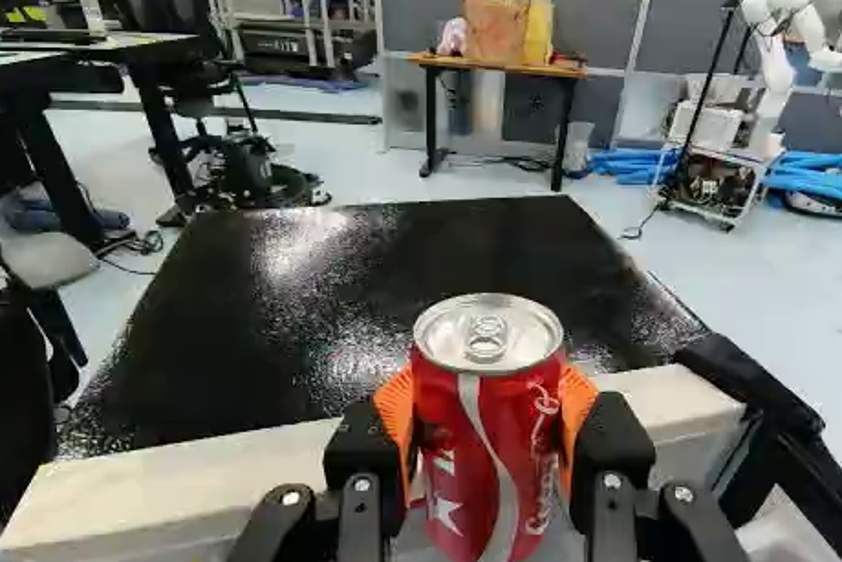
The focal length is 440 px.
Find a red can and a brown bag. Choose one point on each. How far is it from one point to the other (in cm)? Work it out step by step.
Red can: pixel (480, 487), depth ≈ 17.0 cm
Brown bag: pixel (496, 21), depth ≈ 218.5 cm
Gap in the image plane ≈ 150.0 cm
Depth gap = 218.5 − 17.0 = 201.5 cm
Total distance = √(gap in the image plane² + depth gap²) = √(150.0² + 201.5²) = 251.2 cm
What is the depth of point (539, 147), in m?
3.20
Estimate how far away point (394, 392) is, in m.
0.17
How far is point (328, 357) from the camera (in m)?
0.32
